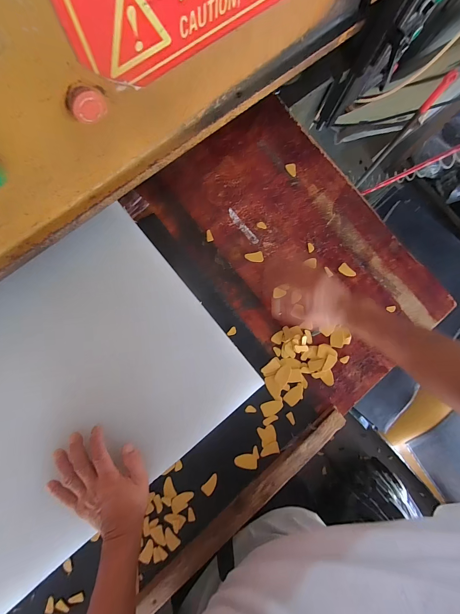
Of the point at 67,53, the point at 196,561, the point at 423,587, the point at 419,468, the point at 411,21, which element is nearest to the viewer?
the point at 423,587

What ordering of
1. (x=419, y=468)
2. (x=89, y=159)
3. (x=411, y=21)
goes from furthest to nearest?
(x=419, y=468)
(x=411, y=21)
(x=89, y=159)

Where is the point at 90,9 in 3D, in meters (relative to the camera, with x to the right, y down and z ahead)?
(-0.135, -0.288, 0.251)

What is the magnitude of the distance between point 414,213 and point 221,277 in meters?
1.392

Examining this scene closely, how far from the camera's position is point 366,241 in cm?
56.9

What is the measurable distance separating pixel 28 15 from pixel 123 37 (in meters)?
0.094

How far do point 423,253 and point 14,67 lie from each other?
1.714 meters

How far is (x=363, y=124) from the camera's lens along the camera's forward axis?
1431mm

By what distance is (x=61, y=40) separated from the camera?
0.840ft

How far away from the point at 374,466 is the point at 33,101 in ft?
5.326

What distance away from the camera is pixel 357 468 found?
1.259 meters

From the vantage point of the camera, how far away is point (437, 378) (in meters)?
0.354

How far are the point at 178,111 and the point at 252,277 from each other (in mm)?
311

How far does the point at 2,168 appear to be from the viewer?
1.031 ft

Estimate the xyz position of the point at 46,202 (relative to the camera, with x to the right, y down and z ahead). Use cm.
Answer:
(-27.8, -15.8, 39.4)

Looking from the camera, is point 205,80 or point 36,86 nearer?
point 36,86

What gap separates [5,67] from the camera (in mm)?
244

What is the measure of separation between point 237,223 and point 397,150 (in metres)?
1.862

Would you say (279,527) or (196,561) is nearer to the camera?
(196,561)

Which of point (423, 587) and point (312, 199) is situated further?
point (312, 199)

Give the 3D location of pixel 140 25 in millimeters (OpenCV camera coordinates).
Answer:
(-100, -315, 291)

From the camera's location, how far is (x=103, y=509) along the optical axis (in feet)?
1.302

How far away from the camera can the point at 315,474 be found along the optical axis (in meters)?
1.355
